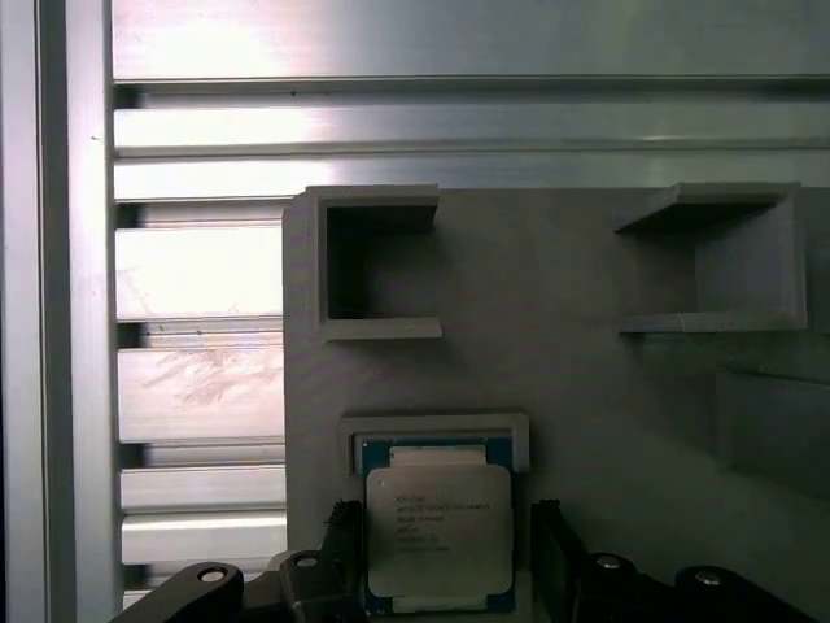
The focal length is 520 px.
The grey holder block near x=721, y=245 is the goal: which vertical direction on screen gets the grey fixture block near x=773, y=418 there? up
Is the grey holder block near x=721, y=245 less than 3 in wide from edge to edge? yes
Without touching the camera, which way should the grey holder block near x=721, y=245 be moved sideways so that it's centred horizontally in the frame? left
